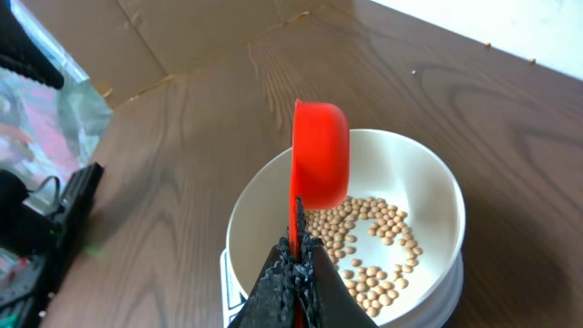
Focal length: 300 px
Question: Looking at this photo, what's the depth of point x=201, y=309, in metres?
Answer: Around 0.309m.

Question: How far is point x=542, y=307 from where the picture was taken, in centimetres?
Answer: Depth: 21.1cm.

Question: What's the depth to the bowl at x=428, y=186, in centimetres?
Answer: Around 22.1cm.

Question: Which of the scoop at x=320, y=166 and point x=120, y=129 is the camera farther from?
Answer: Point x=120, y=129 is farther.

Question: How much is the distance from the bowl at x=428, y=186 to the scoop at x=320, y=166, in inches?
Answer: Approximately 5.3in.

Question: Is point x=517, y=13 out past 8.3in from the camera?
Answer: Yes.

